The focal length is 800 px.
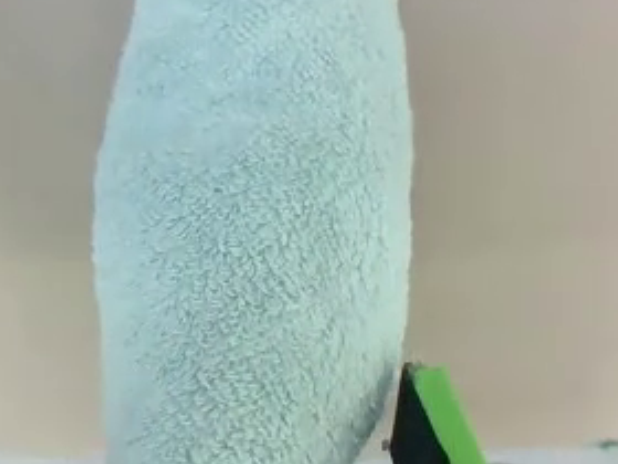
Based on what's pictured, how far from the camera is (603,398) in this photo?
1.014ft

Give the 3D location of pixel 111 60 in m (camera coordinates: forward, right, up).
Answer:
(0.269, -0.068, 0.060)

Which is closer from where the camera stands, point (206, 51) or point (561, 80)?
point (206, 51)

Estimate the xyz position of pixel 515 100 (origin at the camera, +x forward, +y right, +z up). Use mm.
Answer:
(275, 74, 45)

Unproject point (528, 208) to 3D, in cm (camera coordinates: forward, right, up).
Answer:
(28.6, 8.0, 0.7)

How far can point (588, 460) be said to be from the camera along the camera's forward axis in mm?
1354

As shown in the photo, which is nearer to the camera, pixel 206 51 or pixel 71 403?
pixel 206 51

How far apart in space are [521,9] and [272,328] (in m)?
0.178

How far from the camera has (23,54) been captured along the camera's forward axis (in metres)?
0.267

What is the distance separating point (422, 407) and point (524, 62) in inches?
6.86

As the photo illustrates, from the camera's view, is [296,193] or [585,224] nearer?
[296,193]

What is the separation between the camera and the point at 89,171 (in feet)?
0.918

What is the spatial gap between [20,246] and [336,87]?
0.173 metres

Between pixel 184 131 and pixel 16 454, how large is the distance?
0.716 ft

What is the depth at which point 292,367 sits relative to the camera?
0.136 meters

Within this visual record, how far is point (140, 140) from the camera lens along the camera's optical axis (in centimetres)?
15.9

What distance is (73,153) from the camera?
278 mm

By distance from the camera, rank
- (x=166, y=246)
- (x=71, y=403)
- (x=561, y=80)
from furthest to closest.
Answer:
(x=71, y=403) > (x=561, y=80) > (x=166, y=246)

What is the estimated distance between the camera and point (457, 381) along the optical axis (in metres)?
0.305

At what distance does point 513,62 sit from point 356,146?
13.5 cm

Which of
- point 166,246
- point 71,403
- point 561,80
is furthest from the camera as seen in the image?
point 71,403

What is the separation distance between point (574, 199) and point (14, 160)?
20.6cm

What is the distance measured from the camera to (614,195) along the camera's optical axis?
11.23 inches
